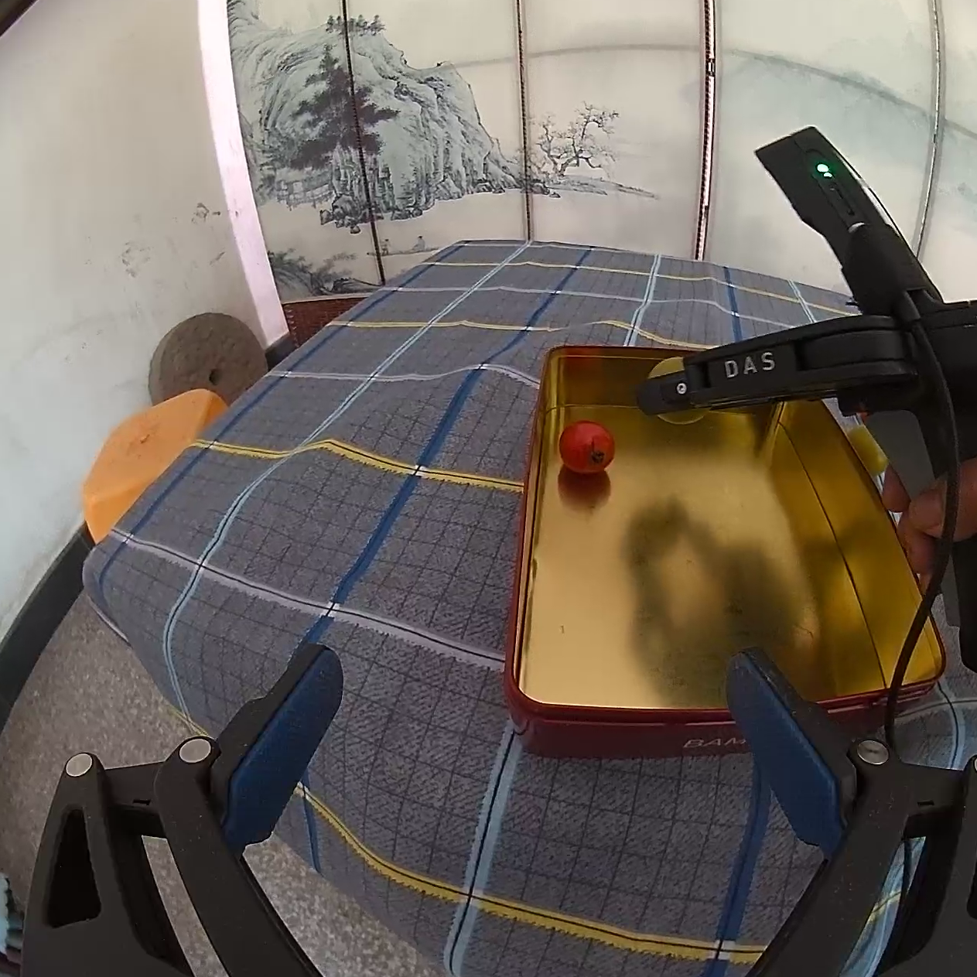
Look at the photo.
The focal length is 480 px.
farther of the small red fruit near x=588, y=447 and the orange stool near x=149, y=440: orange stool
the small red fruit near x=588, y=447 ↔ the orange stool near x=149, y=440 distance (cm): 79.4
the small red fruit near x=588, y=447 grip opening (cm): 3.1
